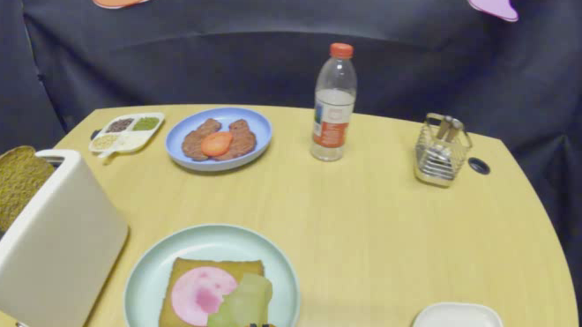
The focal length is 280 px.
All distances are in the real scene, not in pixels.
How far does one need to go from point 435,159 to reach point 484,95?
48.3cm

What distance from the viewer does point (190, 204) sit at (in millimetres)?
407

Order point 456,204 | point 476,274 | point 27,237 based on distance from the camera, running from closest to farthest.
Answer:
point 27,237, point 476,274, point 456,204

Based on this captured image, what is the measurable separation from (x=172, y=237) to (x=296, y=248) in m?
0.16

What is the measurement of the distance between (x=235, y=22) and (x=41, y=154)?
60.2 cm

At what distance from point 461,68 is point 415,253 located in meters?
0.65

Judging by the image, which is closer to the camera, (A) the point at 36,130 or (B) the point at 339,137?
(B) the point at 339,137

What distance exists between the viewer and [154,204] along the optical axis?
403 millimetres

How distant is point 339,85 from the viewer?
41.3 cm

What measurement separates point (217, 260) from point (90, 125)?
612mm

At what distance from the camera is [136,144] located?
0.52m

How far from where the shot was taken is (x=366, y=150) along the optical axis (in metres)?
0.55

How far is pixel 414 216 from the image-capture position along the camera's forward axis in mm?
405

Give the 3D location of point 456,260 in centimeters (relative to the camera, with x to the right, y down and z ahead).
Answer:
(24.1, 14.5, 33.2)

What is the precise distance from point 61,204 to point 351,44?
2.397ft

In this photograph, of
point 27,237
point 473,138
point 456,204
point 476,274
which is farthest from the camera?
point 473,138

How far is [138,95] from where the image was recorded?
77.7cm

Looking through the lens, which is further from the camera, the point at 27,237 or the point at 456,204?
the point at 456,204

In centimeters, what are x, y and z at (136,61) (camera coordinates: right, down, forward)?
(-44.1, -37.1, 70.2)

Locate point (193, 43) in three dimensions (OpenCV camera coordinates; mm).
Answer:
(-256, -395, 693)

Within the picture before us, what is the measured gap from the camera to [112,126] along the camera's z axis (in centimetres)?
58.6

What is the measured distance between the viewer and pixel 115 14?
23.23 inches

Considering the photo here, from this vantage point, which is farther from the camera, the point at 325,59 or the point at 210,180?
the point at 325,59
